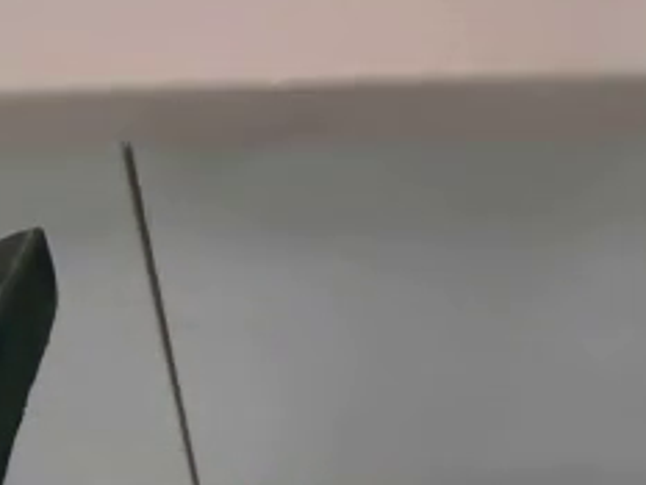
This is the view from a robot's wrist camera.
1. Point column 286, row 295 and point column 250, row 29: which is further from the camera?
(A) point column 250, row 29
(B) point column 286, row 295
(B) point column 286, row 295
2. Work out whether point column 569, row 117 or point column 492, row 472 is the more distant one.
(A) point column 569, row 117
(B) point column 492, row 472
(B) point column 492, row 472
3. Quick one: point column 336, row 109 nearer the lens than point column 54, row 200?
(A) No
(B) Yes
(B) Yes
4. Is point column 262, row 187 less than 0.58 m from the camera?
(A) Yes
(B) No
(A) Yes
